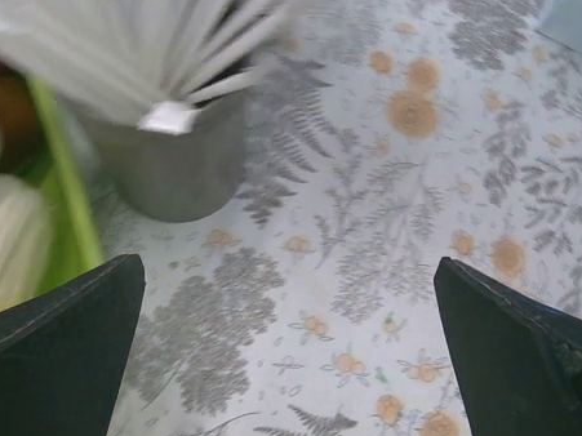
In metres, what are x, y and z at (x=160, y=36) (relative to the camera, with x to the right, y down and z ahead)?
(-0.076, -0.105, 0.291)

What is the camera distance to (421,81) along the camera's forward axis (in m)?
0.441

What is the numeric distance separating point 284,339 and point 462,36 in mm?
317

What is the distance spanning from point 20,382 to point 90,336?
0.029 metres

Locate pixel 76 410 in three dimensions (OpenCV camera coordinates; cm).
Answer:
(-4.5, 4.1, 10.7)

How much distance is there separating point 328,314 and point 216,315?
8.2 cm

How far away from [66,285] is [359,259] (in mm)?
290

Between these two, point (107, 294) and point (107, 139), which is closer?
point (107, 294)

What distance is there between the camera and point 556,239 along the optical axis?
0.411 meters

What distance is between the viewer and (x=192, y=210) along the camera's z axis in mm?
369

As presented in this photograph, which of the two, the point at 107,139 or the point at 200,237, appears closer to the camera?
the point at 107,139

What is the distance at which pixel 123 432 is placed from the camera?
337mm

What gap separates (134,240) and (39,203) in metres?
0.076

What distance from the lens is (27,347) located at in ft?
0.287

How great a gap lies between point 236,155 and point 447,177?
18.1 centimetres

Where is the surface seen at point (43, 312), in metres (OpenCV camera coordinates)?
(-0.049, 0.019, 0.100)

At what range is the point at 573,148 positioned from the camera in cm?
43.8

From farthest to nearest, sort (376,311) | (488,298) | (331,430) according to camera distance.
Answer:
(376,311), (331,430), (488,298)

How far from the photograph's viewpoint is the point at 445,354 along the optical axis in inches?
14.74

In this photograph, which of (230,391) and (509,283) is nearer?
(230,391)

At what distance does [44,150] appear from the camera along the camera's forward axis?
35.4 centimetres

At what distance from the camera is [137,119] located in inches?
9.90

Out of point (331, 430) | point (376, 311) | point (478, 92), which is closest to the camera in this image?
point (331, 430)
